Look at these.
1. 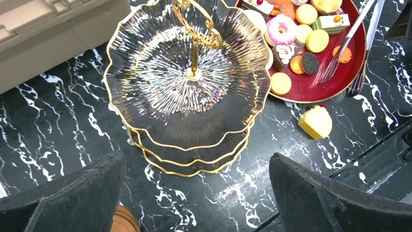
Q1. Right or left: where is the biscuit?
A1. right

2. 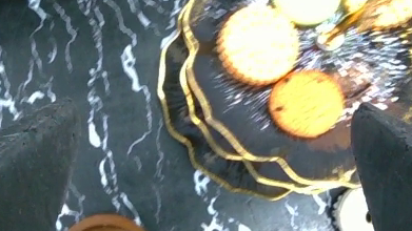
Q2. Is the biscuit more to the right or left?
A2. right

